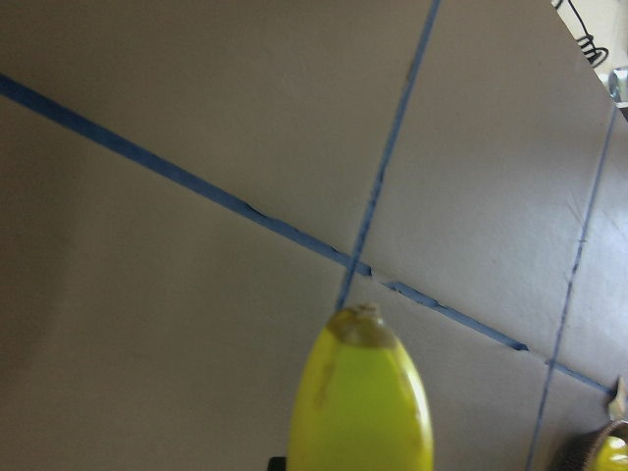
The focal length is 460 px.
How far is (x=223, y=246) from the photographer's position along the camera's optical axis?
0.321 m

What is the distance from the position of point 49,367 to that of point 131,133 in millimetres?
145

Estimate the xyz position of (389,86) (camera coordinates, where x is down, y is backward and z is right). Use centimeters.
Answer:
(-13.4, -40.4, 6.6)

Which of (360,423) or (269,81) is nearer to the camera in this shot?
(360,423)

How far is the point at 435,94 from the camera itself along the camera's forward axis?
44.1cm

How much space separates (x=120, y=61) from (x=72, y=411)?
0.211 m

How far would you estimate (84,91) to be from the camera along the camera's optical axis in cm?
26.2

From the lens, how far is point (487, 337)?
525 mm

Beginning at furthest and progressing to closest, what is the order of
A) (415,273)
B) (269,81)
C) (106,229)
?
(415,273) → (269,81) → (106,229)

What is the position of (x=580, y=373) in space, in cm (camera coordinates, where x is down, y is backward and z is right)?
(20.1, -67.4, 39.4)

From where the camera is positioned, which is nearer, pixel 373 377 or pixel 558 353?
pixel 373 377

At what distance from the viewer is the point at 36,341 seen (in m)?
0.258

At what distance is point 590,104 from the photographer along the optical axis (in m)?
0.635

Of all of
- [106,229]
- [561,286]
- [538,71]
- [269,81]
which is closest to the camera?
[106,229]

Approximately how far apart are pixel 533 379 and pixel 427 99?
39.5 cm

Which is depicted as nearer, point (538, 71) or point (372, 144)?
point (372, 144)

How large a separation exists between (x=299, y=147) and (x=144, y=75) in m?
0.121

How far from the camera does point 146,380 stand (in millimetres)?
296

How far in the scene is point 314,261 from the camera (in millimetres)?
369

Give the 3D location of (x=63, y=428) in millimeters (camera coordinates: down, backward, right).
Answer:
(112, -268, -148)

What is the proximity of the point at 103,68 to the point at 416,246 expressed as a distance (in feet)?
0.992

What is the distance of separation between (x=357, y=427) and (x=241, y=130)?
9.60 inches

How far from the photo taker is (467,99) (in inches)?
18.52
